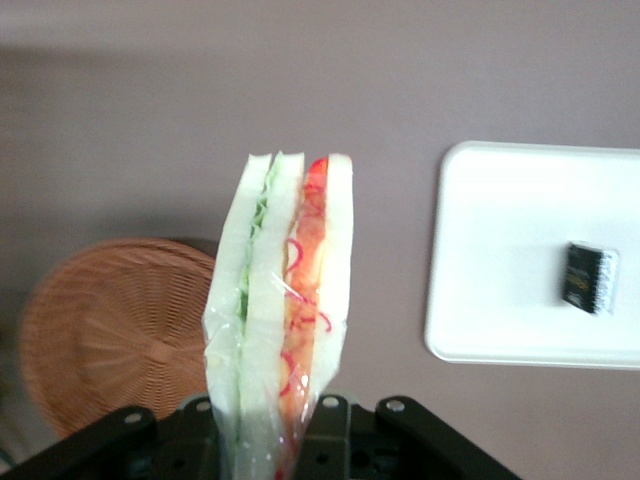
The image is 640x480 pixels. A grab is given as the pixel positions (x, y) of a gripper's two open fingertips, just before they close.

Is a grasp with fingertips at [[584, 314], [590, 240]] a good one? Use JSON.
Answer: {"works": true}

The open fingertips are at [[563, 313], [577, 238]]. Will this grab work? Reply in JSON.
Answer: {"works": false, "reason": "slips"}

